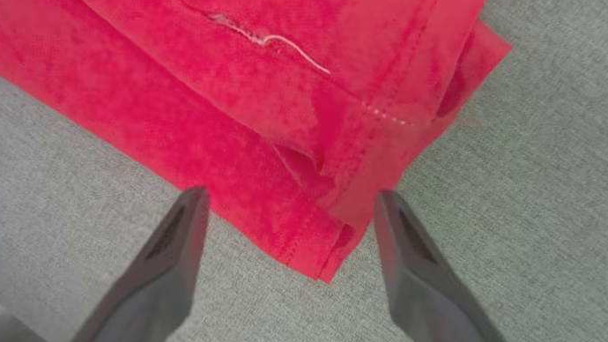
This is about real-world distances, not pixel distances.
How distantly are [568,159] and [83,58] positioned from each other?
18.5 centimetres

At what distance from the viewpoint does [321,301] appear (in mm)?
176

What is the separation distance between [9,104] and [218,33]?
0.104 metres

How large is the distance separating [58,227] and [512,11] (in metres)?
0.201

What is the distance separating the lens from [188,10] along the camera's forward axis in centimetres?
14.2

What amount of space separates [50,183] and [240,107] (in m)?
0.098

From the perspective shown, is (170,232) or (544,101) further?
(544,101)

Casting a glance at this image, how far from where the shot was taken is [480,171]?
0.157m

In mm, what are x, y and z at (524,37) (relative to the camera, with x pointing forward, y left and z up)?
(146, -75, 45)

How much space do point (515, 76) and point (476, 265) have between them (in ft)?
0.229

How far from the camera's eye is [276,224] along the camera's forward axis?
16.7 cm

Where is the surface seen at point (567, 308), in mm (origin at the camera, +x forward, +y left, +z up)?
(166, -96, -50)

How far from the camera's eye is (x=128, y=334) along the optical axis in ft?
0.232

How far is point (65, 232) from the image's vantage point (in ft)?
0.619

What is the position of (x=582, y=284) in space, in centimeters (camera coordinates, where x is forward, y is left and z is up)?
(16.4, -10.1, -4.1)

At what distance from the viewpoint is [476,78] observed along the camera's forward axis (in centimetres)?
13.8

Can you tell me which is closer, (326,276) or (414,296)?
(414,296)

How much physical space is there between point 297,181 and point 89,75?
0.094 metres

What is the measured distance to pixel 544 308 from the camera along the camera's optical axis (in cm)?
16.7

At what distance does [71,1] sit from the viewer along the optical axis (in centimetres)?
15.9
